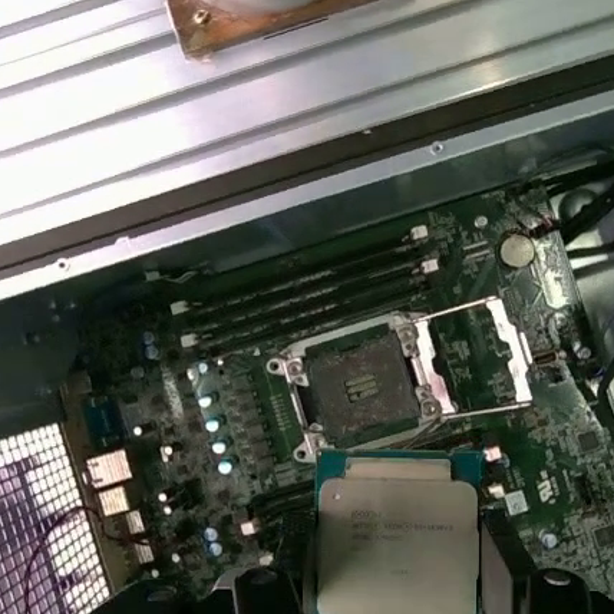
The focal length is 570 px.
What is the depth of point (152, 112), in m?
0.373
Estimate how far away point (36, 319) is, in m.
0.270
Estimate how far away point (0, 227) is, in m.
0.372
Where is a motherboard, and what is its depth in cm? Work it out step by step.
Position in the image: (429, 329)
Opposite edges: (97, 503), (579, 390)
Size in the image = sqrt((579 - 97)^2 + (503 - 390)^2) = 495 px
Actual size ≈ 28.9 cm
Depth = focal length * actual size / size in the image = 570 * 28.9 / 495 = 33.3 cm
